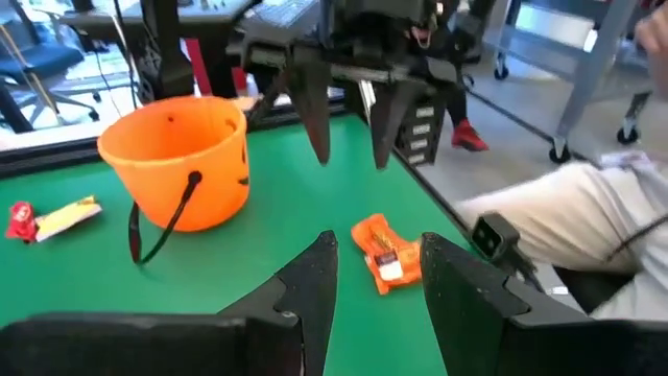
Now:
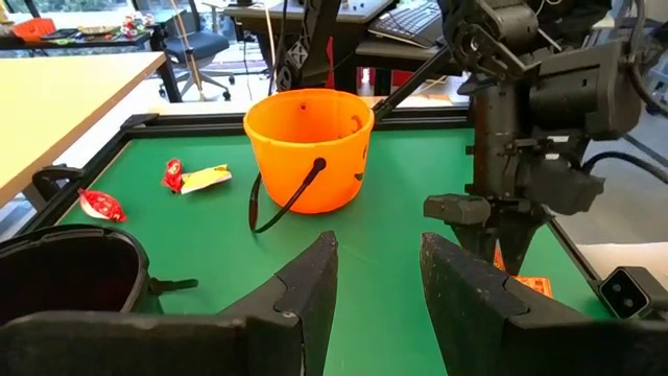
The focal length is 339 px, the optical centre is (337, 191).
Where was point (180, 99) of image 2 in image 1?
[29, 127]
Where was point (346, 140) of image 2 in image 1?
[219, 146]
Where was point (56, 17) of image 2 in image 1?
out of view
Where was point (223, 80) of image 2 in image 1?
[86, 99]
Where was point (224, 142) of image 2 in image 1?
[84, 172]
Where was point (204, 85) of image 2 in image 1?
[60, 106]
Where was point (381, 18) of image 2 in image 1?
[246, 16]
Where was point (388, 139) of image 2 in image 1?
[273, 138]
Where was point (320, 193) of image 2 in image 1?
[205, 207]
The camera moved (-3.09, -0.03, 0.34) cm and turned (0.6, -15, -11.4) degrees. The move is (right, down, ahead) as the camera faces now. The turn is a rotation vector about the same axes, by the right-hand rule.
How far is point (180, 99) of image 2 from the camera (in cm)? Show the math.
In image 1: (29, 127)
Lens distortion: small
Without the rotation = (29, 127) rotated by (-0.6, 15, 11.4) degrees = (177, 99)
Parallax in x = 177 − 180 = -3 px, too small to triangulate
Depth ≈ 223.6 cm
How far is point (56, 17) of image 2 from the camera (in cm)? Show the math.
In image 1: out of view, so can't triangulate
Depth ≈ 188.0 cm
